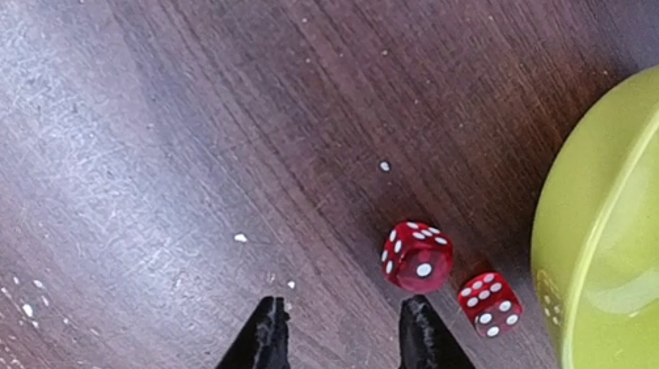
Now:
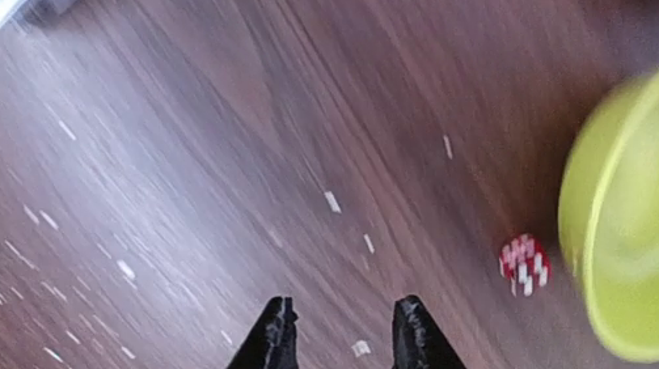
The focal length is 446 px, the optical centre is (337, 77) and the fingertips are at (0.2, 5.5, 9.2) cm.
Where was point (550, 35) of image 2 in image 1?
[522, 12]
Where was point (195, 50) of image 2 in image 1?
[63, 57]
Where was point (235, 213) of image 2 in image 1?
[133, 257]
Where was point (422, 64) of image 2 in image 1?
[344, 58]
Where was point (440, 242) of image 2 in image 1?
[381, 280]
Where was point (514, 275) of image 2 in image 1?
[476, 316]
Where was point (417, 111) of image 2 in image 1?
[341, 122]
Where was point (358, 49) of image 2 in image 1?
[259, 46]
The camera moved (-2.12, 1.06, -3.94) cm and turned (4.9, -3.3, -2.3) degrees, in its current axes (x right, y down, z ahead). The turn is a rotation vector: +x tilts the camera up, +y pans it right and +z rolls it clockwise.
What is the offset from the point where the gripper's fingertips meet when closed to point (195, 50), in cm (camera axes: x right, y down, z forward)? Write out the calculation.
Match in image 1: (63, 57)
Lens distortion: too large to triangulate
Estimated depth ≈ 15.5 cm
Right of the camera ≈ -5.1 cm
Down from the camera ≈ -1.0 cm
From the fingertips = (right, down, depth) - fingertips = (-5.1, -1.0, 15.5) - (0.2, 5.5, 9.2) = (-5.3, -6.5, 6.3) cm
Would the fingertips close on that exact spot? no
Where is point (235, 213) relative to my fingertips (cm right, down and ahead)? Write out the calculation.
Match in image 1: (133, 257)
Lens distortion: too large to triangulate
Estimated depth ≈ 15.6 cm
Right of the camera ≈ -3.8 cm
Down from the camera ≈ 5.0 cm
From the fingertips = (right, down, depth) - fingertips = (-3.8, 5.0, 15.6) - (0.2, 5.5, 9.2) = (-4.0, -0.5, 6.4) cm
Would the fingertips close on that exact spot? no
